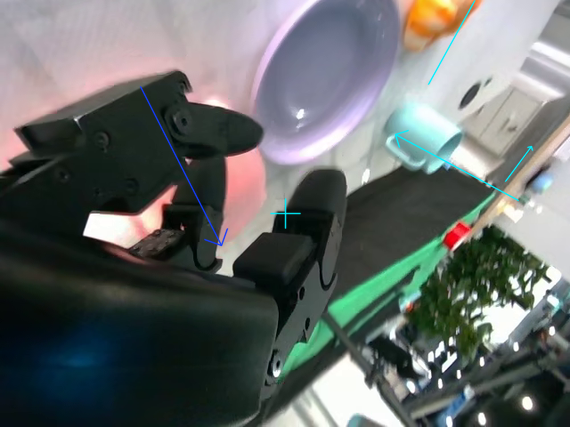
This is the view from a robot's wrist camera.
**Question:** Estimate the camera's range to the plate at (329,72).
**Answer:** 15.3 inches

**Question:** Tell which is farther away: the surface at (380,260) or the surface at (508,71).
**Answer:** The surface at (380,260)

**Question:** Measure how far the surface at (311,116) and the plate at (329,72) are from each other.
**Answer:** 2.1 inches

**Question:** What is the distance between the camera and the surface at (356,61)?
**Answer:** 15.7 inches

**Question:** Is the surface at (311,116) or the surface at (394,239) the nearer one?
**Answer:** The surface at (311,116)

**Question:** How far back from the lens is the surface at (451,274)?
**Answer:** 155.7 inches

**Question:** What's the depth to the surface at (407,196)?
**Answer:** 43.7 inches

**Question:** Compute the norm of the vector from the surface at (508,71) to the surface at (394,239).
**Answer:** 19.5 inches

